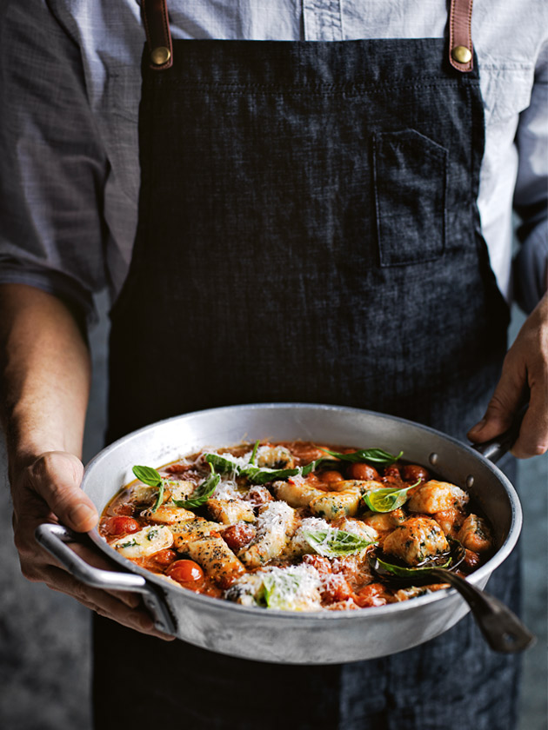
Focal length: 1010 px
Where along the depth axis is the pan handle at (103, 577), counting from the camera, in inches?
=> Estimated at 25.0in.
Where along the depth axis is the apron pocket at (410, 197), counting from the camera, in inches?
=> Estimated at 37.0in.
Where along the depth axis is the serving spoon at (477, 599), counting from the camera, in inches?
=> Estimated at 25.0in.
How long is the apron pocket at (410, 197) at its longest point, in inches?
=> Approximately 4.9in.
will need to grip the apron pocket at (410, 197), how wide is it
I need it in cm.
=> I'd say 6.5cm.
